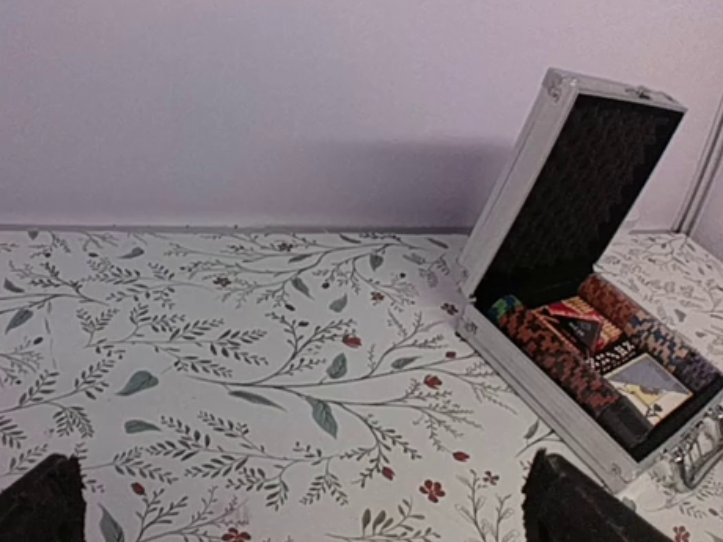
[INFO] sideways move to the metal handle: Right 321 mm
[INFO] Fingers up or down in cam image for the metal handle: Down
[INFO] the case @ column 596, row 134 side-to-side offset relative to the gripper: Right 229 mm
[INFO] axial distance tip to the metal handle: 150 mm
